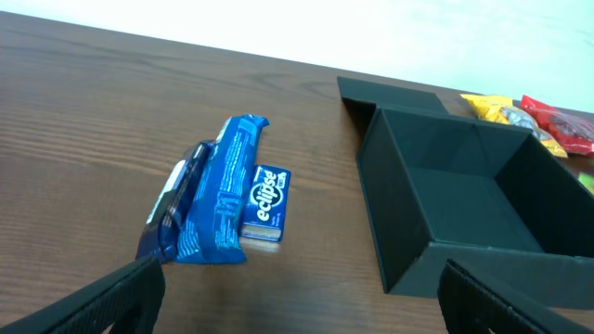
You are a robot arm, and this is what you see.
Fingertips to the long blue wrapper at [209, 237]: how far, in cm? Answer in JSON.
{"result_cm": 15.6}

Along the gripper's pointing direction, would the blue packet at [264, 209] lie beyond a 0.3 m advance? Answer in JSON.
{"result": false}

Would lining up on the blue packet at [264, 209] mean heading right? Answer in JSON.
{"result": false}

